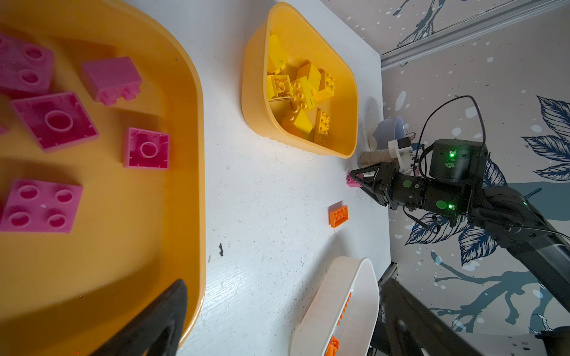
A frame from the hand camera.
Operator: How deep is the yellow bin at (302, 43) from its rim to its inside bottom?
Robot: 6.3 cm
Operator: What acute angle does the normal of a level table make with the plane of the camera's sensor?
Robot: 44 degrees
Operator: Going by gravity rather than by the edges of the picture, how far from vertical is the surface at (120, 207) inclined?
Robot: 88 degrees
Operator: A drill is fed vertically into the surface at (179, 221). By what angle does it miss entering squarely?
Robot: 84 degrees
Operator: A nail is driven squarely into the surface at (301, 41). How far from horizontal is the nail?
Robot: 5 degrees
